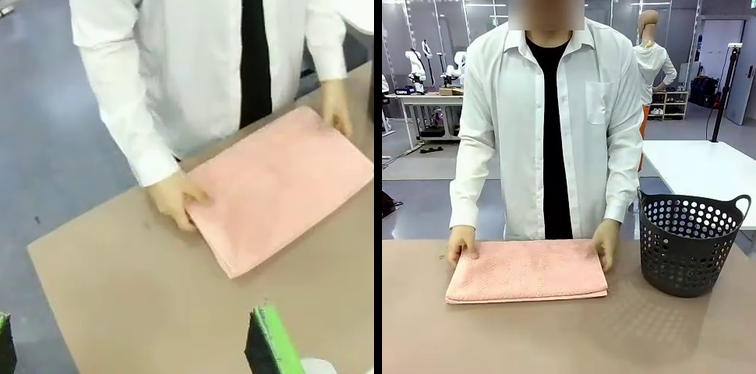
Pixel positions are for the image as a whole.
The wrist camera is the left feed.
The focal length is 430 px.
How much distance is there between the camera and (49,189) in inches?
79.65

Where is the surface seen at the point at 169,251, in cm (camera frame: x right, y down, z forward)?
(-3.4, 13.0, 85.3)

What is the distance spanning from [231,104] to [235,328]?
47.2cm

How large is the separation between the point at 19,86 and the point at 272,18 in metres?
2.071

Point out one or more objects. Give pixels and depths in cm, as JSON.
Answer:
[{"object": "towel", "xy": [284, 187], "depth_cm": 88.1}]

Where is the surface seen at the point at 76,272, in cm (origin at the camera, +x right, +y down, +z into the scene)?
(-22.5, 17.6, 84.1)

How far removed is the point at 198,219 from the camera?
0.843 meters

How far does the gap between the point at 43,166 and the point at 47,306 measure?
2.442ft

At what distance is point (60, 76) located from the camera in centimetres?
245.0

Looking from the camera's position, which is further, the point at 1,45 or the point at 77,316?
the point at 1,45

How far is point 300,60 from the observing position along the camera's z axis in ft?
3.216

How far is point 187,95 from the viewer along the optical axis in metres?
0.876

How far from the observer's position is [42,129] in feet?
7.329

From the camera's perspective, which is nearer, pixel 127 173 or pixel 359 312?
pixel 359 312

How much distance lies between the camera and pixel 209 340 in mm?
752

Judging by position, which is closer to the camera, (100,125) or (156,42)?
(156,42)

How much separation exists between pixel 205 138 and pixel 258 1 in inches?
13.53

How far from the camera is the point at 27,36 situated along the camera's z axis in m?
2.715
